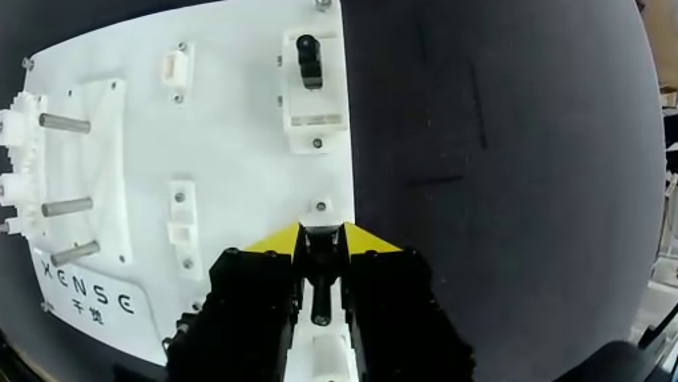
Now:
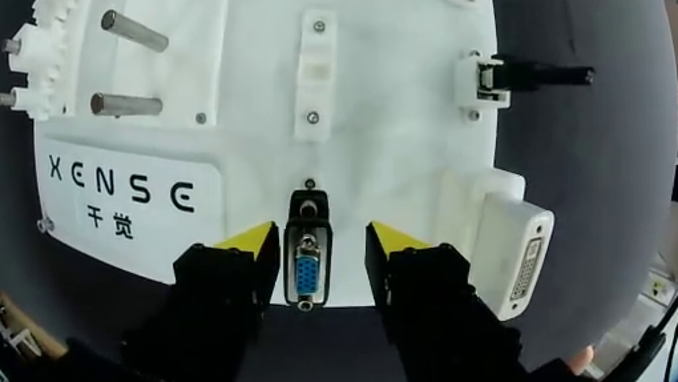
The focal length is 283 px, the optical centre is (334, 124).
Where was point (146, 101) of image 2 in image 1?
[88, 246]
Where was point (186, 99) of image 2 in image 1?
[111, 244]
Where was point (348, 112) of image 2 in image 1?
[214, 260]
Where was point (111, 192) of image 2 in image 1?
[84, 293]
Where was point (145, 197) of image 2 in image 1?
[104, 300]
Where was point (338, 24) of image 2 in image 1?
[195, 191]
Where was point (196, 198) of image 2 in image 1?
[133, 306]
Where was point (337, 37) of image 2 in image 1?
[195, 203]
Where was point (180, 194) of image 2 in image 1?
[123, 302]
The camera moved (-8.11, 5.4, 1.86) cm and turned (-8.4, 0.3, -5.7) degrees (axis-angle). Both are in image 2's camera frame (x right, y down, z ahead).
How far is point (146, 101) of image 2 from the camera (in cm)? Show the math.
In image 1: (88, 246)
Lens distortion: too large to triangulate
Depth by eye ≈ 10.2 cm
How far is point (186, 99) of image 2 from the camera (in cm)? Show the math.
In image 1: (111, 244)
Lens distortion: too large to triangulate
Depth by eye ≈ 11.4 cm
